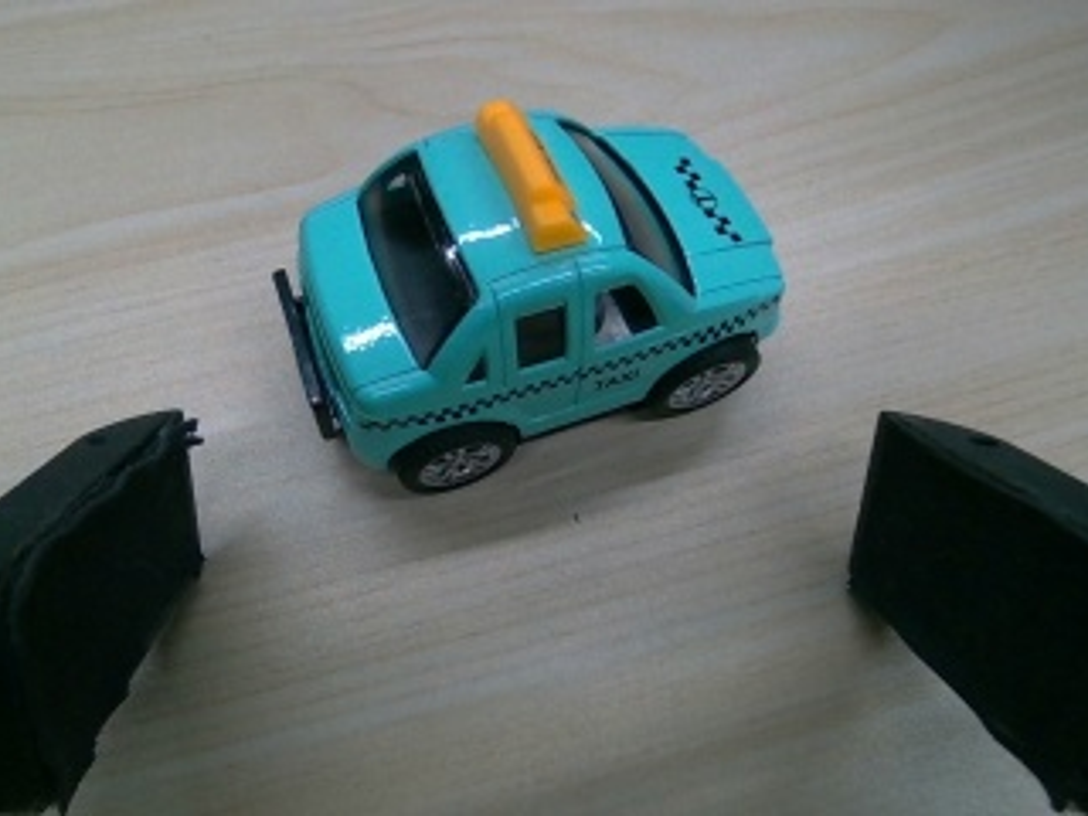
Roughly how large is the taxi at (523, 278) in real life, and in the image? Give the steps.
Physical size ~ 6.4 cm
Edges: (294, 352), (754, 204)
Apparent size = sqrt((754 - 294)**2 + (352 - 204)**2) = 483 px
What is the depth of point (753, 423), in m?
0.11
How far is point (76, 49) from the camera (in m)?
0.15
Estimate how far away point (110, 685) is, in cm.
7.2
